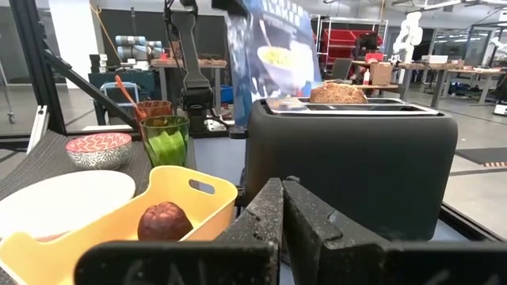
Operator: Distance of the slice @ column 340, row 92 from the lens? Round it.
Robot: Depth: 34 centimetres.
Operator: Could you tell me how far to the left or right the slice @ column 340, row 92 is from the fingers? Round it.
Robot: From here, 10 centimetres right.
